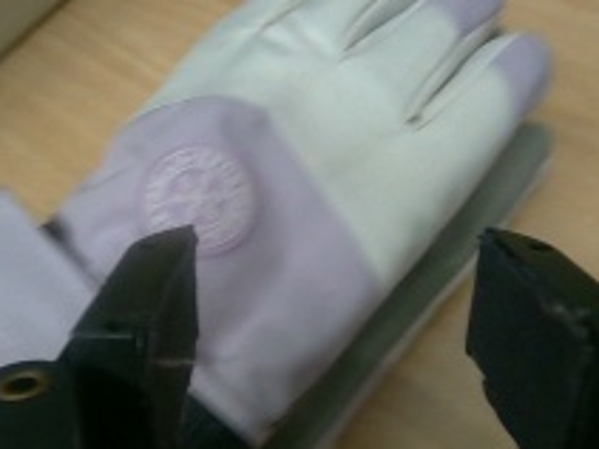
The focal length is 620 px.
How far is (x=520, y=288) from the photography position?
0.086 meters

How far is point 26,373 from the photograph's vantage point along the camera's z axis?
0.067 meters

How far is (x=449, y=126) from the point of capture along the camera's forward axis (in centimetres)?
17.3

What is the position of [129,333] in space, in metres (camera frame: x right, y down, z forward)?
(-0.020, 0.013, 0.070)

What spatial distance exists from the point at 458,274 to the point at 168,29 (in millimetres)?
182

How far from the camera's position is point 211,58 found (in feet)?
0.605

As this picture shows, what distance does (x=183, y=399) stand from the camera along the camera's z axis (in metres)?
0.087

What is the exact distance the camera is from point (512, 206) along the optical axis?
21.4cm

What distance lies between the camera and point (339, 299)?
0.480 feet

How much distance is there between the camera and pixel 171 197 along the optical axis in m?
0.149

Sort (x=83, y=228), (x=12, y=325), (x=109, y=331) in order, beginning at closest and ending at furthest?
1. (x=109, y=331)
2. (x=12, y=325)
3. (x=83, y=228)

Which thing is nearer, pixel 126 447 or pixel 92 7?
pixel 126 447

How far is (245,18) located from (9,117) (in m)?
0.147

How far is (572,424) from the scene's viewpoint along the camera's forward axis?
0.074 metres

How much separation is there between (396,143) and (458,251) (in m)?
0.054

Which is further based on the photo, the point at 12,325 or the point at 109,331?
the point at 12,325

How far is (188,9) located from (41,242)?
19.1 cm

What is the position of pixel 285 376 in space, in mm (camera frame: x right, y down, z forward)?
(-3, 34, 136)

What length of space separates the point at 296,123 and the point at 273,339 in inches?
2.40

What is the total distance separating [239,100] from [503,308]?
10.1 centimetres

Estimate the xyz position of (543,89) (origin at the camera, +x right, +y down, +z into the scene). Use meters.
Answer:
(0.074, -0.041, 0.191)

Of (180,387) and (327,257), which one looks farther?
(327,257)

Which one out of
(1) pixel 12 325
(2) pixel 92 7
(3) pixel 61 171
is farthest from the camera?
(2) pixel 92 7
